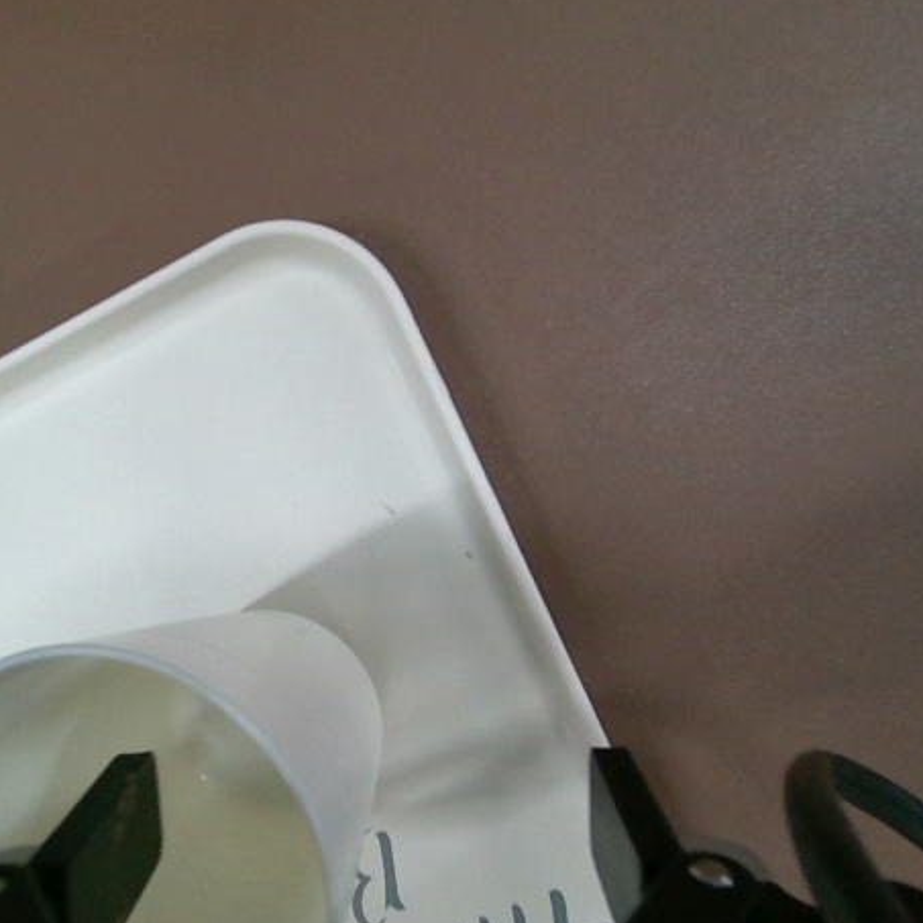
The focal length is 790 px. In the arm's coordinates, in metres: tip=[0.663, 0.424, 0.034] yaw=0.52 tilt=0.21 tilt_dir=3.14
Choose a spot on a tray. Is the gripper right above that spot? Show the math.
Tray: pixel (237, 437)
Going straight down, the gripper lands at: (372, 767)
Error right in the picture ≈ -0.043 m
Error up in the picture ≈ 0.071 m
Picture right, in the arm's axes = (cos(yaw), sin(yaw)) = (cos(0.52), sin(0.52)) = (0.868, 0.497)
Picture up, in the arm's axes = (-sin(yaw), cos(yaw)) = (-0.497, 0.868)
Move = error right × picture right + error up × picture up = -0.043 × (0.868, 0.497) + 0.071 × (-0.497, 0.868) = (-0.073, 0.040) m
New position = tip + move = (0.663, 0.424) + (-0.073, 0.040) = (0.590, 0.464) m
Distance to move = √((-0.073)² + 0.040²) = 0.083 m
Lined up (within 0.02 m)? 0.083 ≥ 0.02, so no
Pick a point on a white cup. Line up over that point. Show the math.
White cup: pixel (253, 706)
Going straight down, the gripper lands at: (372, 767)
Error right in the picture ≈ -0.011 m
Error up in the picture ≈ 0.023 m
Picture right, in the arm's axes = (cos(yaw), sin(yaw)) = (cos(0.52), sin(0.52)) = (0.868, 0.497)
Picture up, in the arm's axes = (-sin(yaw), cos(yaw)) = (-0.497, 0.868)
Move = error right × picture right + error up × picture up = -0.011 × (0.868, 0.497) + 0.023 × (-0.497, 0.868) = (-0.021, 0.014) m
New position = tip + move = (0.663, 0.424) + (-0.021, 0.014) = (0.642, 0.438) m
Distance to move = √((-0.021)² + 0.014²) = 0.025 m
Lined up before the move (within 0.02 m)? 0.025 ≥ 0.02, so no
